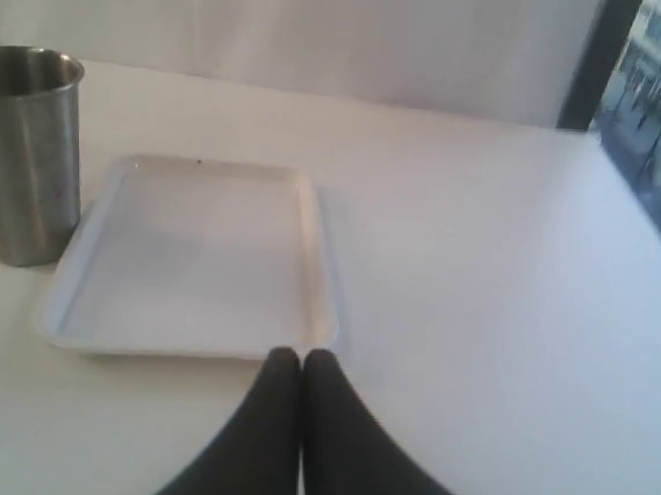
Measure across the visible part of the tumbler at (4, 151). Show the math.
Real size ≈ 14.0 cm
Edges: (4, 47), (4, 263)
Size in pixels = 263 − 47 = 216 px
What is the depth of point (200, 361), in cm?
34.3
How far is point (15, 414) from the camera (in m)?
0.297
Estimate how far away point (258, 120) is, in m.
0.649
